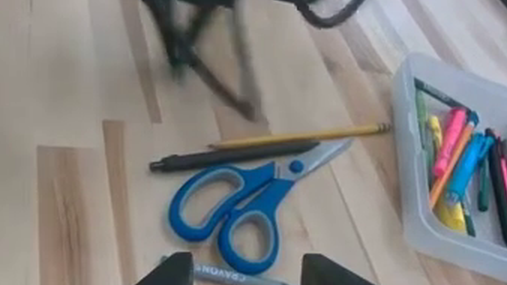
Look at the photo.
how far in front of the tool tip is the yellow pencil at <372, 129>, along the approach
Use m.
Close to 0.323 m.
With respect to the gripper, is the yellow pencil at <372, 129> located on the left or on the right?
It's right for the yellow pencil at <372, 129>.
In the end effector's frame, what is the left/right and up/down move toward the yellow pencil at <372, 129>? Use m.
Shift 0.138 m right and 0.047 m down.
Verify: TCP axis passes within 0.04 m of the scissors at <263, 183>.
No.
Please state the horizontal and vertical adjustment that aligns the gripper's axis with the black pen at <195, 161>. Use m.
You'd move 0.016 m left and 0.045 m down.
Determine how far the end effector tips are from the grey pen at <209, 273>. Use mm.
184 mm from the fingertips.
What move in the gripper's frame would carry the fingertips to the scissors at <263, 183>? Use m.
Move 0.031 m right, 0.061 m down and 0.223 m forward.
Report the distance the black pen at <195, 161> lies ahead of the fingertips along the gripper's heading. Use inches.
The black pen at <195, 161>: 8.8 in.
